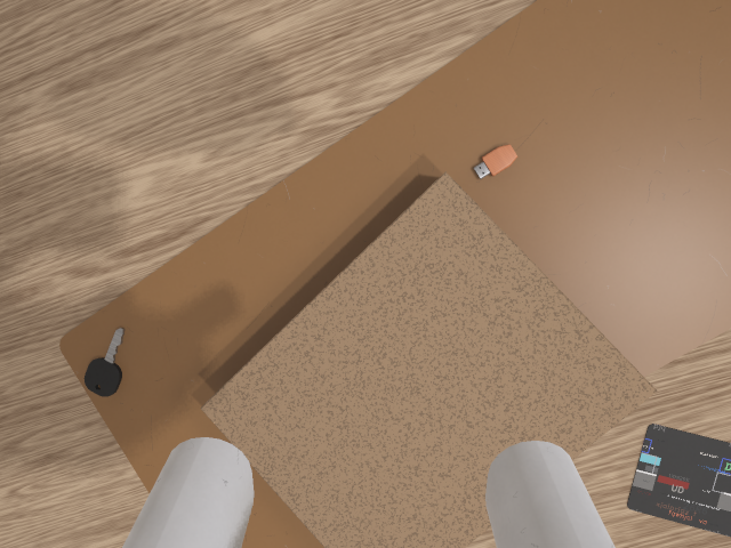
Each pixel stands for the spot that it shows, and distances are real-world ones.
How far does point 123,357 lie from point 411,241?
21.4 centimetres

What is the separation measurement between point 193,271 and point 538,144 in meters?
0.230

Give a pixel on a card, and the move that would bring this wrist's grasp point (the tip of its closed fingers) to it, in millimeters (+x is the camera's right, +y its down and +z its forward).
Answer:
(683, 480), offset (186, 86, 223)

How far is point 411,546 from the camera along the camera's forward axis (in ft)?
0.997

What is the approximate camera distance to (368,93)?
1.072ft

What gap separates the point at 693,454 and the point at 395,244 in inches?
8.40

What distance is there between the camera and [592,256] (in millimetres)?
311

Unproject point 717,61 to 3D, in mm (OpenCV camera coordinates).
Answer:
(196, -118, 295)

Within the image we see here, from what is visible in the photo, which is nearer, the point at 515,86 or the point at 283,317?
the point at 515,86

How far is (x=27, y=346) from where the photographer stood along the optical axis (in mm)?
373

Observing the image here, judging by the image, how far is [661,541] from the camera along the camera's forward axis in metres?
0.316

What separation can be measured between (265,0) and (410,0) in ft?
0.299

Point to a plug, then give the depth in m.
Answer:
(496, 161), 0.311 m

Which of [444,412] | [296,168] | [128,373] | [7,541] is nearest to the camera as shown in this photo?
[444,412]

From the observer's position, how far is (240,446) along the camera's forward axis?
12.45 inches

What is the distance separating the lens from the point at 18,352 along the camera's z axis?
14.72 inches

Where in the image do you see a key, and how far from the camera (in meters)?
[105,370], 0.359 meters

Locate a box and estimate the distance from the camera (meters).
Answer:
[422, 383], 0.298 meters

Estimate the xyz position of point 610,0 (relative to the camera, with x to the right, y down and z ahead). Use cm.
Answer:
(13.9, -15.5, 30.1)

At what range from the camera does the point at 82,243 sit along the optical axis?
36.2 centimetres

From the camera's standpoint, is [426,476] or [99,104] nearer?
[426,476]
